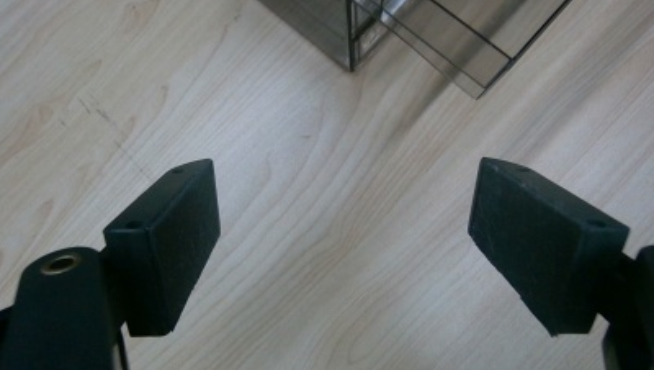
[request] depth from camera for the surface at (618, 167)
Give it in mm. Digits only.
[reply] 217
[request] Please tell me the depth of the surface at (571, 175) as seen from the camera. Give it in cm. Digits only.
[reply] 21.8
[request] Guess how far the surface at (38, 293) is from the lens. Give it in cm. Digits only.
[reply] 5.9
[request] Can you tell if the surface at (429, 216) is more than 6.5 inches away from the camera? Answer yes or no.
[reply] Yes
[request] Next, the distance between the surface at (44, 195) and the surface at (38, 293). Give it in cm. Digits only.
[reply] 24.3
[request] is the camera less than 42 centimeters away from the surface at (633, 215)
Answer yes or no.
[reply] Yes
